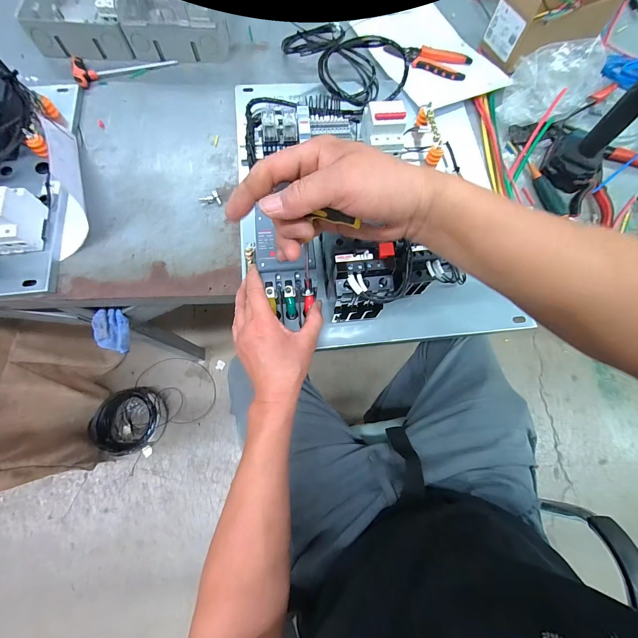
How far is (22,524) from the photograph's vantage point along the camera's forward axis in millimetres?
866

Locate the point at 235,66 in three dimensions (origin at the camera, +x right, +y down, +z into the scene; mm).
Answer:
(-164, -495, 584)

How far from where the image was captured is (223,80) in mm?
571

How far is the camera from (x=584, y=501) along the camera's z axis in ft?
3.036

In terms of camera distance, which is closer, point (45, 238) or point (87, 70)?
point (45, 238)

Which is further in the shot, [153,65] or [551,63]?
[153,65]

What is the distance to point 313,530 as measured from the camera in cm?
42.9

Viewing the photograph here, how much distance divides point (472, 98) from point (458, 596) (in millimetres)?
751

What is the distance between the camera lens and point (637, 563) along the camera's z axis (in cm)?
37.9

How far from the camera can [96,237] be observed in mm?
466

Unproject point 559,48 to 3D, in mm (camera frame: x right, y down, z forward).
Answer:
(410, -460, 507)

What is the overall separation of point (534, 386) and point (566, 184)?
779 mm

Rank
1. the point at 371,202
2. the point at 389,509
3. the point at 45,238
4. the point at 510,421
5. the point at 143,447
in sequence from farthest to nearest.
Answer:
the point at 143,447
the point at 510,421
the point at 45,238
the point at 389,509
the point at 371,202

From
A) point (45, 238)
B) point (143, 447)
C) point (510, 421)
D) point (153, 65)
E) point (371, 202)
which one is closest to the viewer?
point (371, 202)

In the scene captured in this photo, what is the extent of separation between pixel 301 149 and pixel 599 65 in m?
0.661

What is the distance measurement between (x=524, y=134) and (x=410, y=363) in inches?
19.86

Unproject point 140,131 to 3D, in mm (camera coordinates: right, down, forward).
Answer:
(-322, -340, 539)

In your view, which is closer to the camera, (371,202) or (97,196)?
(371,202)

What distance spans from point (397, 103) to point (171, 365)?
3.176 feet

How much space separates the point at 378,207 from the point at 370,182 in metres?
0.017

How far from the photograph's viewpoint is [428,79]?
57.8 cm

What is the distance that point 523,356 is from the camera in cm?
107.6

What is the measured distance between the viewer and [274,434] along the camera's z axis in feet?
1.103
